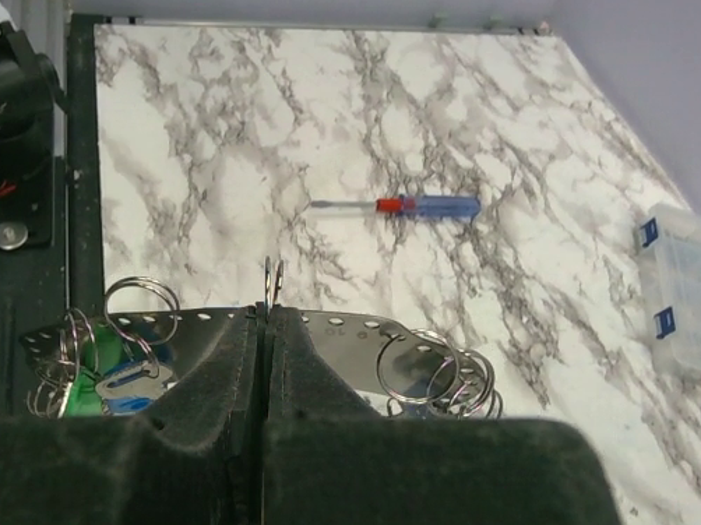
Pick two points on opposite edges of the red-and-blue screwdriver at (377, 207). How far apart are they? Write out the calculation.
True size ~ 18.5 cm
Edge pixels: (313, 207), (479, 207)
Size in pixels = 479 - 313 = 166 px
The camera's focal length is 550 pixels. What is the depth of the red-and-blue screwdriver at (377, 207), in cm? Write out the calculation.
Depth = focal length * true size / size in pixels = 550 * 18.5 / 166 = 61.3 cm
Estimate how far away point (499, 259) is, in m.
0.59
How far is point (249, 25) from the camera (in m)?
0.73
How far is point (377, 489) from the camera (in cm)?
3.0
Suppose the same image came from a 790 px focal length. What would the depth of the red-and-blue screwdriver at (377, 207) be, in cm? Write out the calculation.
Depth = focal length * true size / size in pixels = 790 * 18.5 / 166 = 88.0 cm
